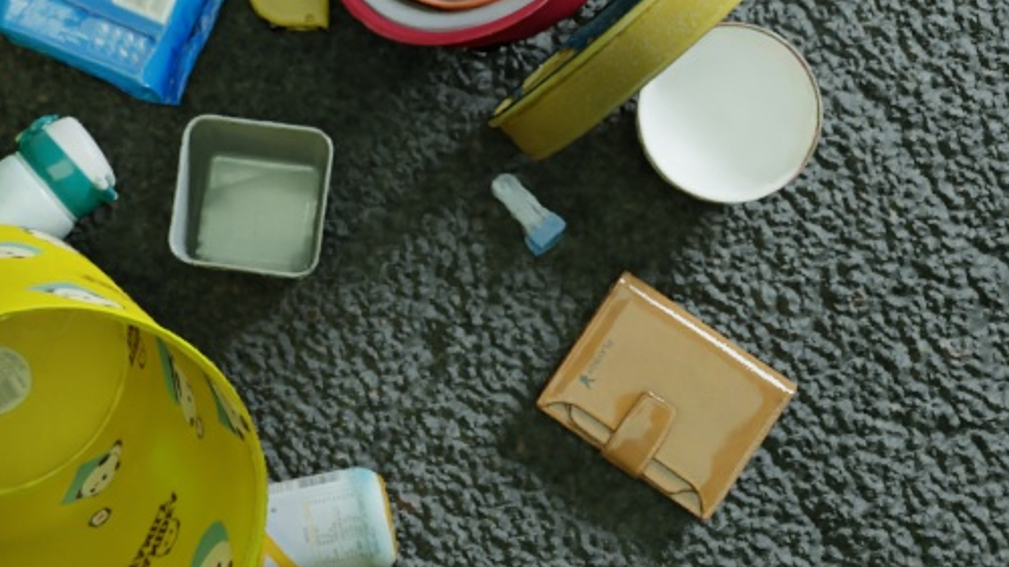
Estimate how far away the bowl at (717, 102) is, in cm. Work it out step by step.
Edge pixels: (635, 113), (822, 113)
Real span ~ 11.8 cm
Span in the image = 822 - 635 = 187 px
Focal length ~ 1850 px
Distance = focal length * real span / span in the image = 1850 * 11.8 / 187 = 116.7 cm
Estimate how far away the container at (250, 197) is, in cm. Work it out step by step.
Edge pixels: (263, 121), (245, 274)
Real span ~ 9.6 cm
Span in the image = sqrt((263 - 245)**2 + (274 - 121)**2) = 154 px
Distance = focal length * real span / span in the image = 1850 * 9.6 / 154 = 115.3 cm
